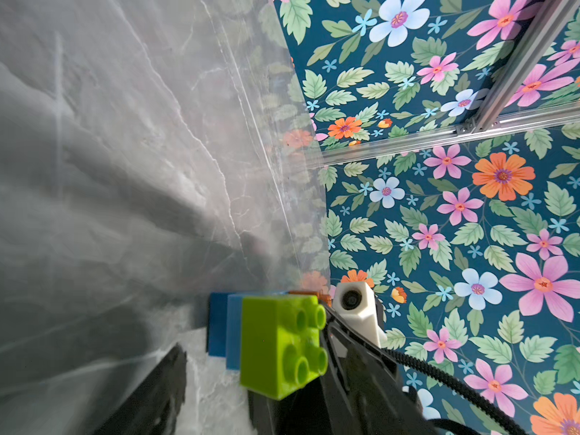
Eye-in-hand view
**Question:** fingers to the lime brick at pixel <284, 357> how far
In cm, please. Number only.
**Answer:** 1.3

